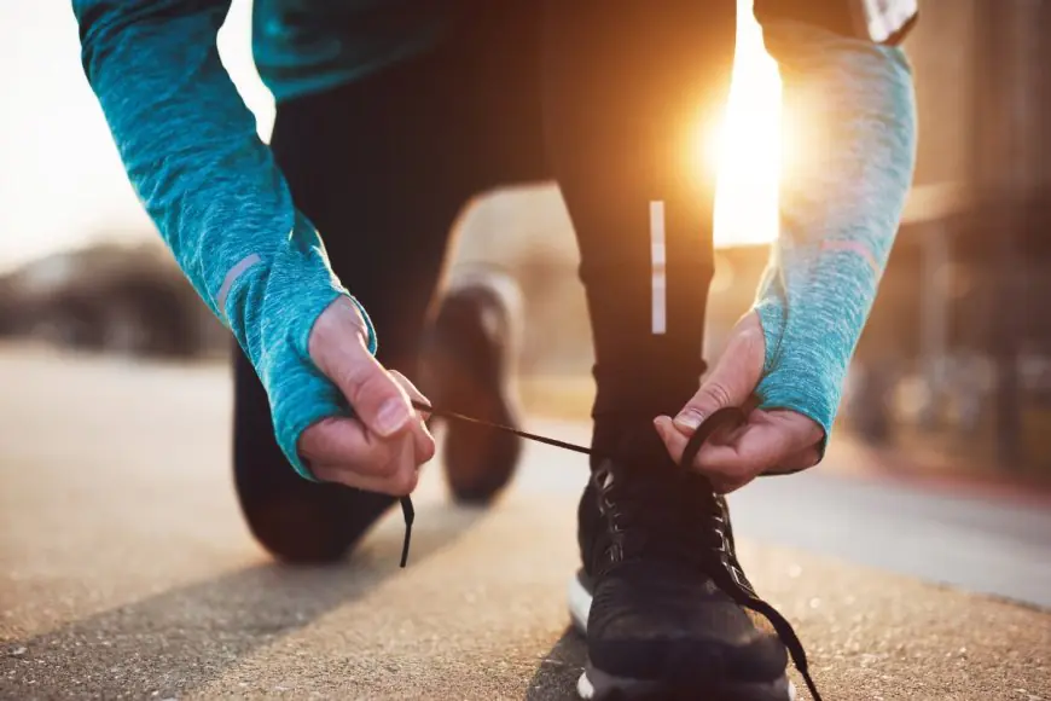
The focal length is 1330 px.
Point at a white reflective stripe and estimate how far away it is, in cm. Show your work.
Location: (658, 267)
Edges: (656, 201), (660, 332)
Apparent size = √((660 - 656)² + (332 - 201)²) = 131 px
True size ≈ 8.7 cm
Depth = focal length · true size / apparent size = 1330 · 8.7 / 131 = 88.3 cm
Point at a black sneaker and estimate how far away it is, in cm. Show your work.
Location: (476, 380)
Edges: (474, 271), (476, 503)
Apparent size = √((476 - 474)² + (503 - 271)²) = 232 px
True size ≈ 27.1 cm
Depth = focal length · true size / apparent size = 1330 · 27.1 / 232 = 155.4 cm
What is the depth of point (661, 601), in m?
0.788
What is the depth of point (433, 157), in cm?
128.6
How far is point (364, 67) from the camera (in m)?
1.215
